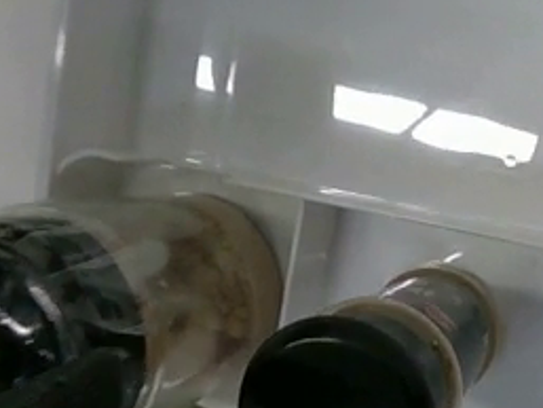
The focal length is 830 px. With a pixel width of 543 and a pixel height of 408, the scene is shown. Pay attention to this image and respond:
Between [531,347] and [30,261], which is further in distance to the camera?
[531,347]

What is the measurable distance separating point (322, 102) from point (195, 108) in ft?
0.146

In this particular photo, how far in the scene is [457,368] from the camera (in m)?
0.186

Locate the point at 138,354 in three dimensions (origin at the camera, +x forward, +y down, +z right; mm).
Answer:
(193, 34, -30)

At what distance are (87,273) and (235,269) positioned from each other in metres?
0.071

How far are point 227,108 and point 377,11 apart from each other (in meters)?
0.059

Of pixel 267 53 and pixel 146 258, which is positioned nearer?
pixel 146 258

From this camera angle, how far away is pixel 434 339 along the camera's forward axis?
0.589 ft

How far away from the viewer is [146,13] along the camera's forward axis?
0.289m

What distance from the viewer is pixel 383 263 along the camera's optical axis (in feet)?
0.858

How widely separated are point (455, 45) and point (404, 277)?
0.237 feet

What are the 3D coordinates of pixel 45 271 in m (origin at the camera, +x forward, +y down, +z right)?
(0.180, 0.014, -0.046)

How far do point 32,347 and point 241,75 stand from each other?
0.131 m

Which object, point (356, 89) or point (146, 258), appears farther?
point (356, 89)

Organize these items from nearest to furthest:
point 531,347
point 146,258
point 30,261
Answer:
point 30,261 < point 146,258 < point 531,347

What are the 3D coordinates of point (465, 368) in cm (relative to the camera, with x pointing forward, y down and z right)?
(19.7, 4.0, 4.8)

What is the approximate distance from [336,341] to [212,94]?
5.67 inches

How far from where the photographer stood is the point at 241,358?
261 mm

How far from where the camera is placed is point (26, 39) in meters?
0.312

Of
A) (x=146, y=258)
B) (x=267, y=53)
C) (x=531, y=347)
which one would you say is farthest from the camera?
(x=267, y=53)

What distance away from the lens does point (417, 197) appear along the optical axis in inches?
10.11

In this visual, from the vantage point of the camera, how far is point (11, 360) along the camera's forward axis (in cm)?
17.4

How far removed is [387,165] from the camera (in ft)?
0.853
